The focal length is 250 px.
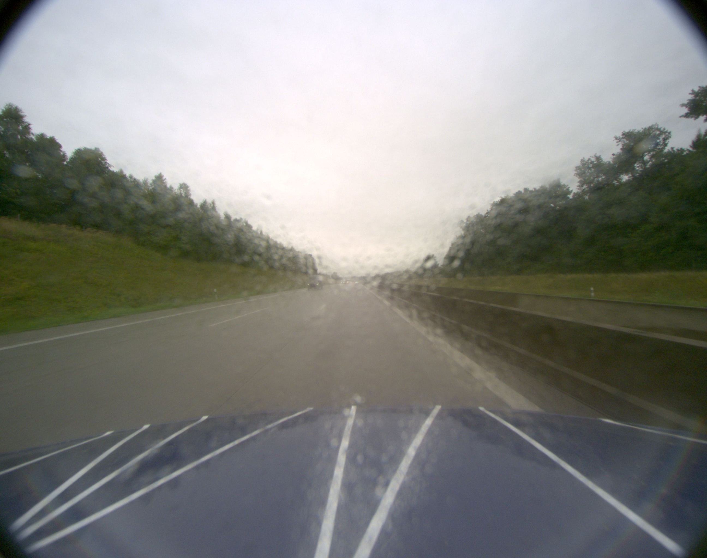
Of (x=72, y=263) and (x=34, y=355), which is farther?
(x=72, y=263)

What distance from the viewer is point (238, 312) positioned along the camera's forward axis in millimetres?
13976

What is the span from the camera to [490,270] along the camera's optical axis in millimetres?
72060

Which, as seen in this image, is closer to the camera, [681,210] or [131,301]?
[131,301]

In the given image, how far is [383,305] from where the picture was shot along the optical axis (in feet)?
51.2

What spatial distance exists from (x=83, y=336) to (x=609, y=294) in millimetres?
39396

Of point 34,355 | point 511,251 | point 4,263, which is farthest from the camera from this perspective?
point 511,251

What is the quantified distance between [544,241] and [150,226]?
7200 centimetres

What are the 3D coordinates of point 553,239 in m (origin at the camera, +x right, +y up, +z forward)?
(43.09, 9.11, 53.78)

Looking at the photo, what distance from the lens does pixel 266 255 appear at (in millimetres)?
74844

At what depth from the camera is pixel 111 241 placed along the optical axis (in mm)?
27893

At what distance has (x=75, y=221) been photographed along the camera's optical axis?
34.3 meters

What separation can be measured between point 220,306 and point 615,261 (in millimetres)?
52257

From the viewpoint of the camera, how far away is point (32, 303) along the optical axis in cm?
1290

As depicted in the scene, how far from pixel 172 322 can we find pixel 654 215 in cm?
5293

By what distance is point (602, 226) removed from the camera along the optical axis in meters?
39.2

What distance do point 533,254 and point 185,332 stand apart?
6829 centimetres

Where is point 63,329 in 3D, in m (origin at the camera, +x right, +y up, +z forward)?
(-11.63, -1.91, 9.93)

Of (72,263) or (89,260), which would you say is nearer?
(72,263)

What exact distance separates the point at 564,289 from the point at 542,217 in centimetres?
4573

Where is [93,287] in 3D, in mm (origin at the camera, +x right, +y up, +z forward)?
(-17907, -416, 17027)

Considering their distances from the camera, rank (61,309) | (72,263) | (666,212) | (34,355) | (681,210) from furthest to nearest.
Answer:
(666,212), (681,210), (72,263), (61,309), (34,355)

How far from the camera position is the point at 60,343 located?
7.39 m
